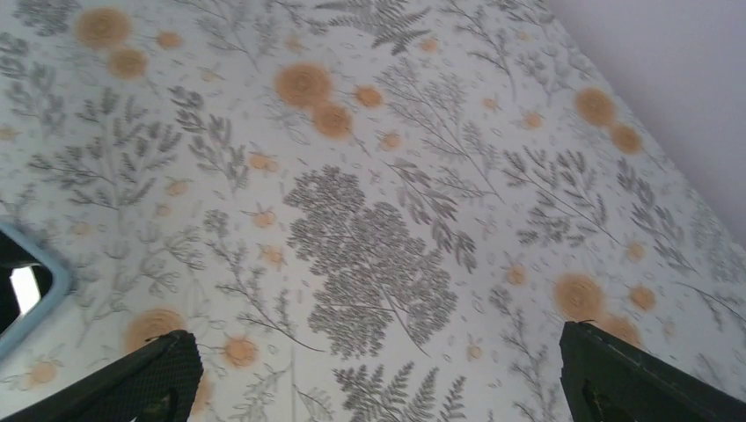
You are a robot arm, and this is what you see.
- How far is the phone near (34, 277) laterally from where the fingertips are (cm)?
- Left: 22.2 cm
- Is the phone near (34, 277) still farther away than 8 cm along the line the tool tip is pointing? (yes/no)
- Yes
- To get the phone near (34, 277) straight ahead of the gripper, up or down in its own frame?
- Down
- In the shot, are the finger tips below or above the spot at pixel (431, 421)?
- Above
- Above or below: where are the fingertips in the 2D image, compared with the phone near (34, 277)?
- Below
